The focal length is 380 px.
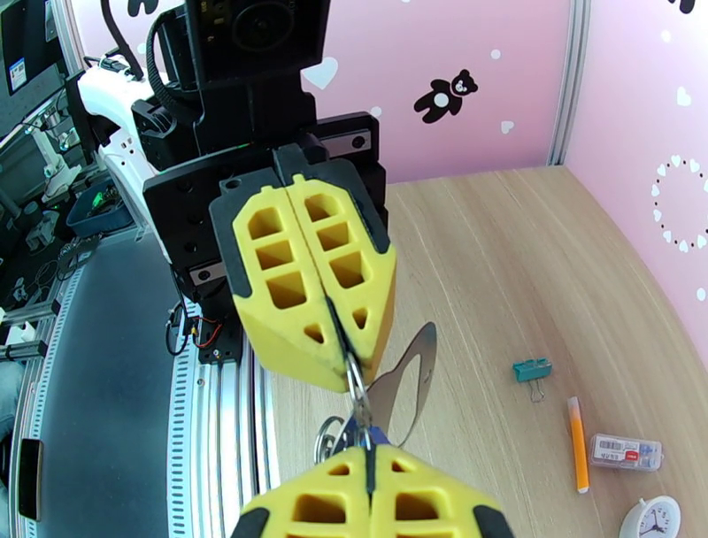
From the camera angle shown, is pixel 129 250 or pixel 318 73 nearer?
pixel 318 73

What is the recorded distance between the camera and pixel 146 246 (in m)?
0.705

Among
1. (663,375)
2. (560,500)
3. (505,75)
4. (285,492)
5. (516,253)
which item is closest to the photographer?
(285,492)

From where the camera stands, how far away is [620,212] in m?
0.647

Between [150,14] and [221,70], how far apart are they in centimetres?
64.8

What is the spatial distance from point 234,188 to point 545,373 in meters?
0.469

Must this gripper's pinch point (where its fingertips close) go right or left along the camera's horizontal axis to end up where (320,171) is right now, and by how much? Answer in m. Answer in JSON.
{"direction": "left", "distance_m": 0.018}

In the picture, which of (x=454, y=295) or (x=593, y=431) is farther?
(x=454, y=295)

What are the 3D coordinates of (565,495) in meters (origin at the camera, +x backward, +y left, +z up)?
(-0.343, -0.245, -0.266)

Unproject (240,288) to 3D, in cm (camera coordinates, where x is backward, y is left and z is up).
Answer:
(-10.1, 3.5, -0.2)

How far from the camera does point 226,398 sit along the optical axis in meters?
0.472

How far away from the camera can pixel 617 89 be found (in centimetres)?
55.6

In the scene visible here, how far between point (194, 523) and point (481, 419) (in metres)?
0.396

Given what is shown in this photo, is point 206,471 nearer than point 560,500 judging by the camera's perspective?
No

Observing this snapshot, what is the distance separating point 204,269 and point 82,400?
567mm

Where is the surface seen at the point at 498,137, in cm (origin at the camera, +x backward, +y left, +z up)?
(-79.7, -31.5, 33.7)

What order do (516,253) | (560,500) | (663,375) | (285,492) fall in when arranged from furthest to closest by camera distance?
1. (516,253)
2. (663,375)
3. (560,500)
4. (285,492)

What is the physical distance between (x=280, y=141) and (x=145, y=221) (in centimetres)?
76.4

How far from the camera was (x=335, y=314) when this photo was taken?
4.01 inches

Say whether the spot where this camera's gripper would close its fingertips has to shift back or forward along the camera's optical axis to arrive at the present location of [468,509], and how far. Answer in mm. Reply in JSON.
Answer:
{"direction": "back", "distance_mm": 30}

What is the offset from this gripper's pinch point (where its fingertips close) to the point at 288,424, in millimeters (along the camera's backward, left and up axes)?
(-356, 101, -137)

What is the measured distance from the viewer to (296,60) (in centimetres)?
10.4

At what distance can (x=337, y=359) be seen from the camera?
0.095 meters

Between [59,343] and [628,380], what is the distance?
102.5 centimetres

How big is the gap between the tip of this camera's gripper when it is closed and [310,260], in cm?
6.0

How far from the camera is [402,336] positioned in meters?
0.520

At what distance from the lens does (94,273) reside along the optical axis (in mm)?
664
